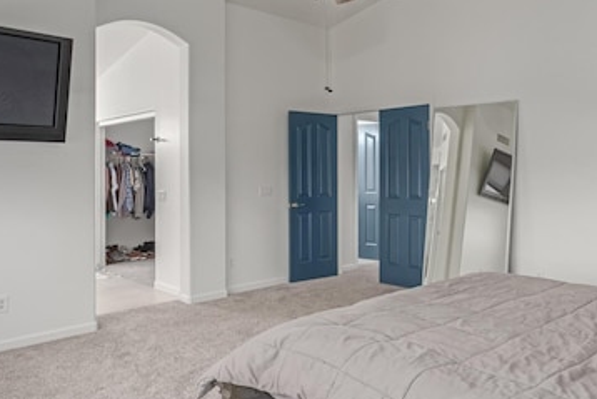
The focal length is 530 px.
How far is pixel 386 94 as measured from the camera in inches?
225

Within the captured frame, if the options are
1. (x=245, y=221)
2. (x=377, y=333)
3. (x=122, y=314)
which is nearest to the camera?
(x=377, y=333)

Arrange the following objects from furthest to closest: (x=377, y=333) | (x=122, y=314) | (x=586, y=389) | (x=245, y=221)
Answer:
(x=245, y=221) → (x=122, y=314) → (x=377, y=333) → (x=586, y=389)

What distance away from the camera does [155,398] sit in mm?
2969

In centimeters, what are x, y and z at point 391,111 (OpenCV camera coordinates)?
(99, -95, 562)

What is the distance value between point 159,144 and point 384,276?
2.82m

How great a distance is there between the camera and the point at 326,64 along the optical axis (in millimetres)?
6237

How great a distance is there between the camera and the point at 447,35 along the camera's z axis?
5.16 metres

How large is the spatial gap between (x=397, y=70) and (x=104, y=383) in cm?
409

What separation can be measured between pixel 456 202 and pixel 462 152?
1.57ft

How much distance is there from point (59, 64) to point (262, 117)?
2.34 meters

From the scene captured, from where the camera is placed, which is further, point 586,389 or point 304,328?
point 304,328

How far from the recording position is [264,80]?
5672 millimetres

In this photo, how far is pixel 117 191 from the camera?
23.6ft

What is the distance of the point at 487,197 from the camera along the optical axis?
15.9 feet

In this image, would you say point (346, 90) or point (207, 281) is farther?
point (346, 90)

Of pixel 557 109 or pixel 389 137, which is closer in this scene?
pixel 557 109

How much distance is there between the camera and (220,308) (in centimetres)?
486

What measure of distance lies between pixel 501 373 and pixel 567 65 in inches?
143

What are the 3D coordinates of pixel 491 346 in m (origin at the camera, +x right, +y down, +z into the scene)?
(0.66, 0.50, 1.84)

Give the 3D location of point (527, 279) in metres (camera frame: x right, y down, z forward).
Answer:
(1.30, 0.45, 3.04)

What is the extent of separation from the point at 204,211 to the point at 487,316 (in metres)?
3.39

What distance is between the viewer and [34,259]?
3875mm
